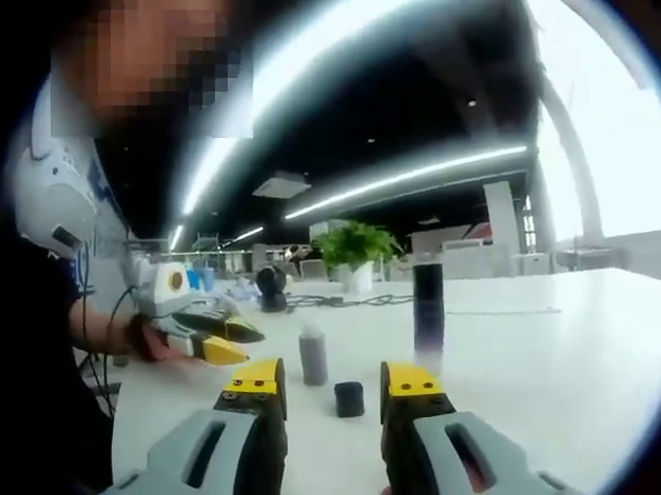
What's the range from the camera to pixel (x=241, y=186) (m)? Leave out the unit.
4.338

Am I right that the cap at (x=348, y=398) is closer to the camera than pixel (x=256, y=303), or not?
yes

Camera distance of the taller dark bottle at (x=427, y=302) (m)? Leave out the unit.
0.194

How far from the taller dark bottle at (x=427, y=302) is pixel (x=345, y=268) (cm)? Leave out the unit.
80.4

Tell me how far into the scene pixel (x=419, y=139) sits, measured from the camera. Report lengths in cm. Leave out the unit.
300.9

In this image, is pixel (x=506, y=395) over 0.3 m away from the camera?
no

